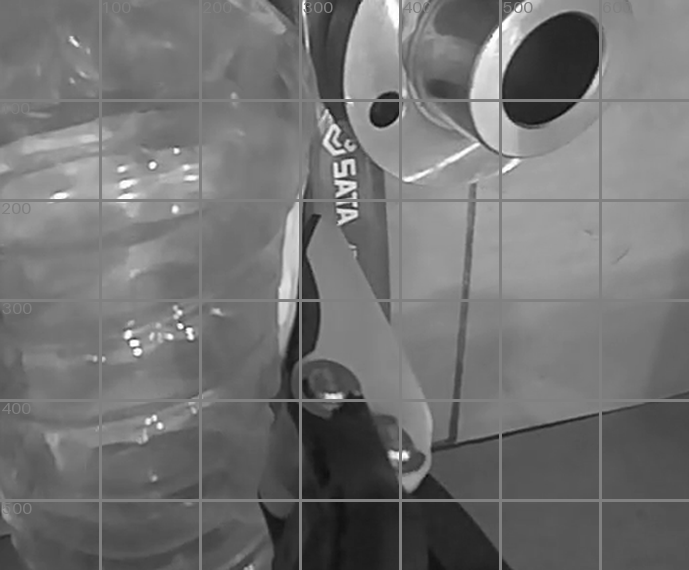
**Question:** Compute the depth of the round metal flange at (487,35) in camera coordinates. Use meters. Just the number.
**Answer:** 0.11

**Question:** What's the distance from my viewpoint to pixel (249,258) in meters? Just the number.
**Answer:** 0.10

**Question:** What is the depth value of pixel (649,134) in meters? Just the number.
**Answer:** 0.17

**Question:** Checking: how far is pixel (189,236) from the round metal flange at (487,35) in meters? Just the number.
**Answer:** 0.06

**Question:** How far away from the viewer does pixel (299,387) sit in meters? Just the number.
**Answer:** 0.10

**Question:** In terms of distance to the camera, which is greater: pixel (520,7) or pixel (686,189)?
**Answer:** pixel (686,189)

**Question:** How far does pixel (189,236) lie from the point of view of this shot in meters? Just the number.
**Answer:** 0.09

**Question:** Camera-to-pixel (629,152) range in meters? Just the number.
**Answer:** 0.17

